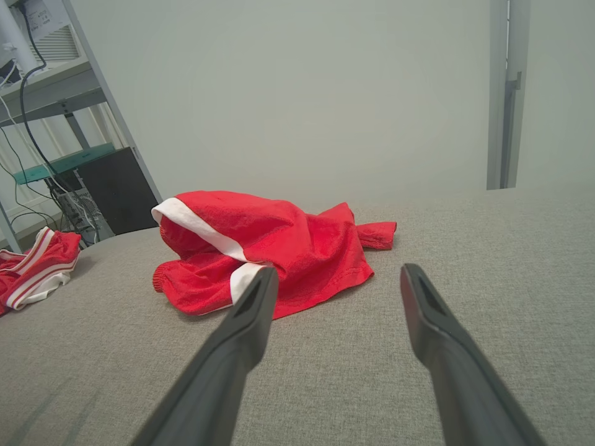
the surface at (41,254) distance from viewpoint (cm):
49.4
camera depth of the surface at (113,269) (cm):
49.5
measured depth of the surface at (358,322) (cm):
25.1
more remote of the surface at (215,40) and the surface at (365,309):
surface at (215,40)
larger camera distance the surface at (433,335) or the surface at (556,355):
surface at (556,355)
